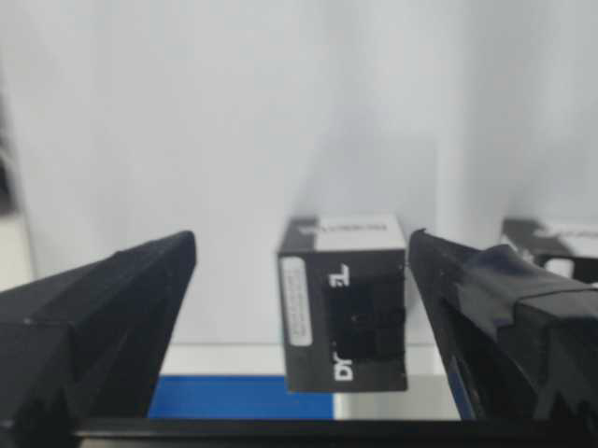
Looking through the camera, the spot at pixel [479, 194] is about 263 mm away.
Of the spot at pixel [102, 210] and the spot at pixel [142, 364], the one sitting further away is the spot at pixel [102, 210].
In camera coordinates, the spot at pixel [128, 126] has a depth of 267 mm.
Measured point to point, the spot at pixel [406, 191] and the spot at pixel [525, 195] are 51 mm apart.
